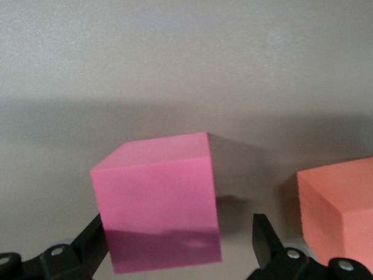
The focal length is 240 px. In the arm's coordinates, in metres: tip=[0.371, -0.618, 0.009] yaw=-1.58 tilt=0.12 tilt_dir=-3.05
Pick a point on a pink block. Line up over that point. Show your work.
Pink block: at (161, 200)
Spot straight below the gripper: (183, 225)
Offset right in the image: about -0.007 m
Offset up in the image: about 0.041 m
Image right, in the arm's axes = (cos(yaw), sin(yaw)) = (cos(-1.58), sin(-1.58)) = (-0.009, -1.000)
Image up, in the arm's axes = (-sin(yaw), cos(yaw)) = (1.000, -0.009)
Move = offset right * image right + offset up * image up = -0.007 * (-0.009, -1.000) + 0.041 * (1.000, -0.009) = (0.041, 0.007) m
Target = tip + move = (0.371, -0.618) + (0.041, 0.007) = (0.412, -0.611) m
Length of the move = sqrt(0.041^2 + 0.007^2) = 0.042 m
Lined up before moving (within 0.02 m)? 0.042 >= 0.02, so no
